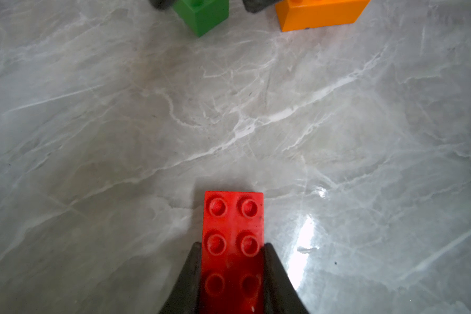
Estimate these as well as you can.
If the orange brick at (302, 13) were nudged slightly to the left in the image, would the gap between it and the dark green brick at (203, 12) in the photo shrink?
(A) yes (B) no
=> A
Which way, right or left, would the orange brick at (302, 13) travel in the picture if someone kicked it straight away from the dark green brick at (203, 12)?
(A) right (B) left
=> A
